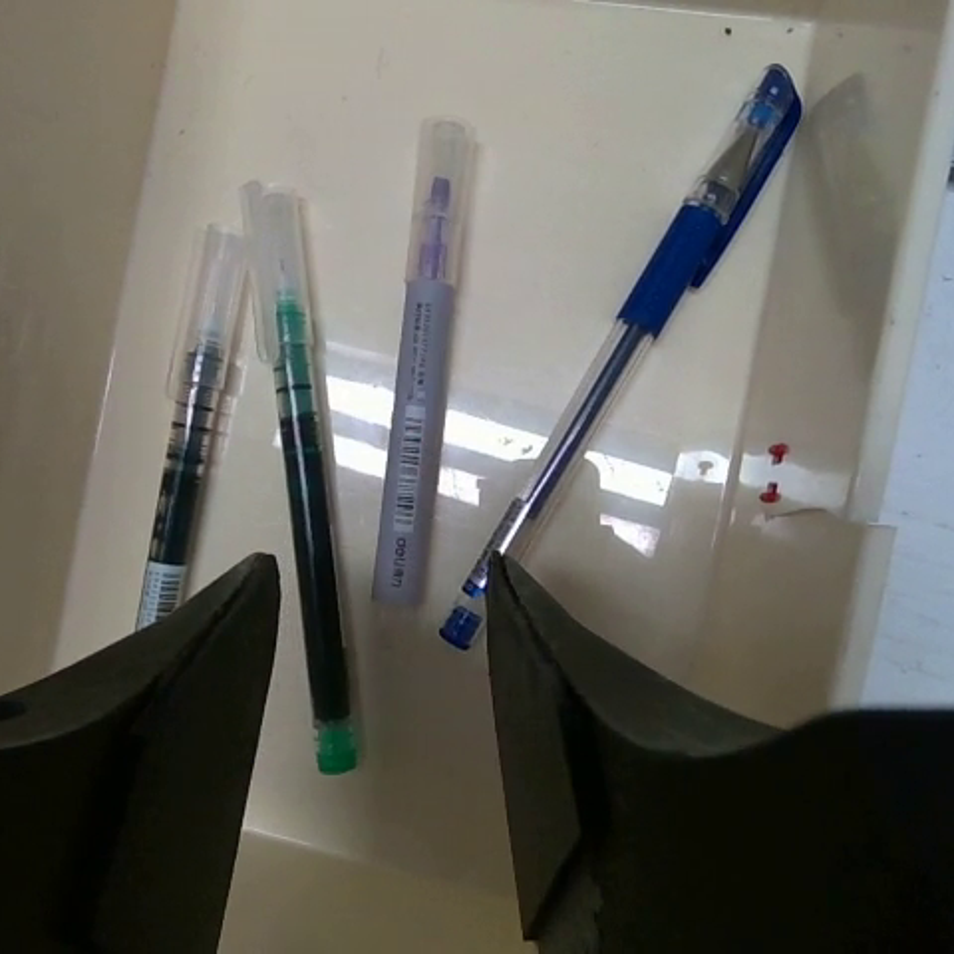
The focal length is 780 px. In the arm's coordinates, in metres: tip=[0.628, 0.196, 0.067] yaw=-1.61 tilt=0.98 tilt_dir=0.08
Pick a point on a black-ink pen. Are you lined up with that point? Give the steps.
Black-ink pen: at (183, 487)
Spot straight below the gripper: (413, 571)
Offset right in the image ≈ -0.057 m
Offset up in the image ≈ 0.020 m
Image right, in the arm's axes = (cos(yaw), sin(yaw)) = (cos(-1.61), sin(-1.61)) = (-0.039, -0.999)
Image up, in the arm's axes = (-sin(yaw), cos(yaw)) = (0.999, -0.039)
Move = offset right * image right + offset up * image up = -0.057 * (-0.039, -0.999) + 0.020 * (0.999, -0.039) = (0.022, 0.056) m
New position = tip + move = (0.628, 0.196) + (0.022, 0.056) = (0.650, 0.252) m
Length of the move = sqrt(0.022^2 + 0.056^2) = 0.060 m
Lined up (within 0.02 m)? 0.060 >= 0.02, so no
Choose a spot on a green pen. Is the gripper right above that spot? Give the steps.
Green pen: at (307, 557)
Spot straight below the gripper: (413, 571)
Offset right in the image ≈ -0.026 m
Offset up in the image ≈ 0.003 m
Image right, in the arm's axes = (cos(yaw), sin(yaw)) = (cos(-1.61), sin(-1.61)) = (-0.039, -0.999)
Image up, in the arm's axes = (-sin(yaw), cos(yaw)) = (0.999, -0.039)
Move = offset right * image right + offset up * image up = -0.026 * (-0.039, -0.999) + 0.003 * (0.999, -0.039) = (0.004, 0.026) m
New position = tip + move = (0.628, 0.196) + (0.004, 0.026) = (0.632, 0.222) m
Length of the move = sqrt(0.004^2 + 0.026^2) = 0.026 m
Lined up (within 0.02 m)? 0.026 >= 0.02, so no
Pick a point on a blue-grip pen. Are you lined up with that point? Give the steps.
Blue-grip pen: at (652, 317)
Spot straight below the gripper: (413, 571)
Offset right in the image ≈ 0.056 m
Offset up in the image ≈ 0.058 m
Image right, in the arm's axes = (cos(yaw), sin(yaw)) = (cos(-1.61), sin(-1.61)) = (-0.039, -0.999)
Image up, in the arm's axes = (-sin(yaw), cos(yaw)) = (0.999, -0.039)
Move = offset right * image right + offset up * image up = 0.056 * (-0.039, -0.999) + 0.058 * (0.999, -0.039) = (0.056, -0.058) m
New position = tip + move = (0.628, 0.196) + (0.056, -0.058) = (0.684, 0.138) m
Length of the move = sqrt(0.056^2 + (-0.058)^2) = 0.081 m
Lined up (within 0.02 m)? 0.081 >= 0.02, so no
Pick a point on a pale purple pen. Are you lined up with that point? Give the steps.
Pale purple pen: at (418, 398)
Spot straight below the gripper: (413, 571)
Offset right in the image ≈ 0.001 m
Offset up in the image ≈ 0.041 m
Image right, in the arm's axes = (cos(yaw), sin(yaw)) = (cos(-1.61), sin(-1.61)) = (-0.039, -0.999)
Image up, in the arm's axes = (-sin(yaw), cos(yaw)) = (0.999, -0.039)
Move = offset right * image right + offset up * image up = 0.001 * (-0.039, -0.999) + 0.041 * (0.999, -0.039) = (0.041, -0.003) m
New position = tip + move = (0.628, 0.196) + (0.041, -0.003) = (0.669, 0.193) m
Length of the move = sqrt(0.041^2 + (-0.003)^2) = 0.041 m
Lined up (within 0.02 m)? 0.041 >= 0.02, so no
